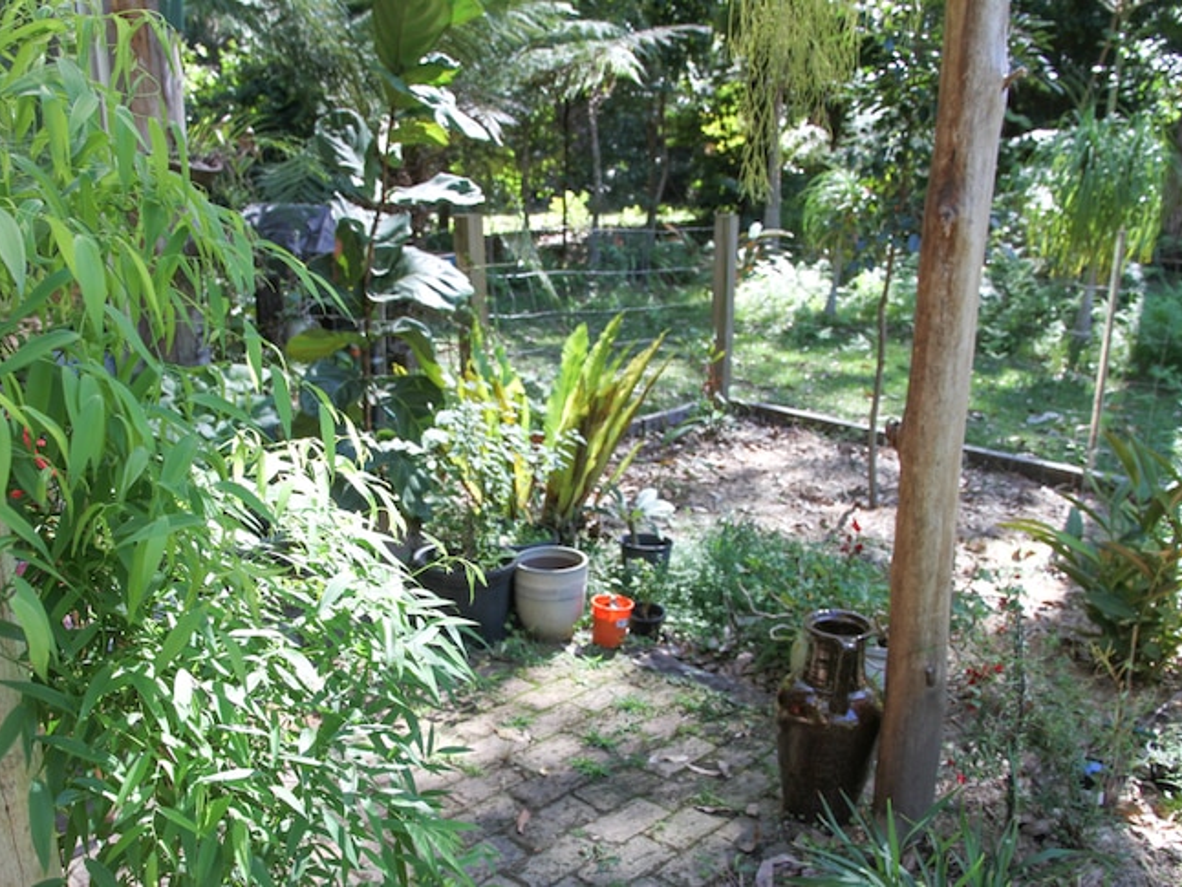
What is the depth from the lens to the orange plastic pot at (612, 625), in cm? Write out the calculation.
Edges: (612, 593), (612, 650)
True size across the view: about 19.6 cm
Size in the image = 650 - 593 = 57 px
Focal length: about 1080 px
Distance = focal length * true size / size in the image = 1080 * 19.6 / 57 = 371.4 cm
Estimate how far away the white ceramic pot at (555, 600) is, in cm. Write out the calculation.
Edges: (550, 545), (550, 643)
True size across the view: about 33.3 cm
Size in the image = 643 - 545 = 98 px
Distance = focal length * true size / size in the image = 1080 * 33.3 / 98 = 367.0 cm
